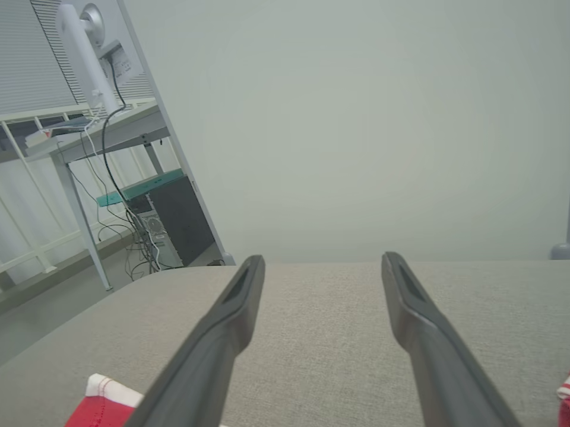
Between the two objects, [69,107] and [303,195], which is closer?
[303,195]

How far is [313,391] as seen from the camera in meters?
0.249

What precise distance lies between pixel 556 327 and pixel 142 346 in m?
0.499

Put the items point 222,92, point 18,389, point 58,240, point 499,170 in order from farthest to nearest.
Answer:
point 58,240, point 222,92, point 499,170, point 18,389

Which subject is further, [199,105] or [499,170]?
[199,105]

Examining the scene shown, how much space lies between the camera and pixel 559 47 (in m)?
0.443

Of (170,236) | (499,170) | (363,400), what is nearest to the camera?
(363,400)

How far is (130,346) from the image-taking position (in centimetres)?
43.6

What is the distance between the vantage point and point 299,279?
0.463 metres

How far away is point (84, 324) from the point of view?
0.586 metres

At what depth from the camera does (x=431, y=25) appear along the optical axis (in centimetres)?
52.5

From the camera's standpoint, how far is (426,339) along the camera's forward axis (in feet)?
0.223

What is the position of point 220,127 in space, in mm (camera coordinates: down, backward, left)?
(-227, -828, 170)

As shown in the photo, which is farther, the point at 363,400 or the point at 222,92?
the point at 222,92

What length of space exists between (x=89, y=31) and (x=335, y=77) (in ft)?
2.798

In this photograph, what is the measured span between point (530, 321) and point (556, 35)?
0.496 meters

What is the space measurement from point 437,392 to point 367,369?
0.224 meters

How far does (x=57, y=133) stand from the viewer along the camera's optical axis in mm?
1170

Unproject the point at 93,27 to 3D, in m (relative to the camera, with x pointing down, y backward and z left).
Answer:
(-0.576, -0.998, 0.591)

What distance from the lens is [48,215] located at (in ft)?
6.207

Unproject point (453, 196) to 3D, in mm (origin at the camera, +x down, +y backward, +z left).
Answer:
(-39, -604, -366)

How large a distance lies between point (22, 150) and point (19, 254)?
0.595 meters

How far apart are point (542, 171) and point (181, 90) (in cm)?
86.0
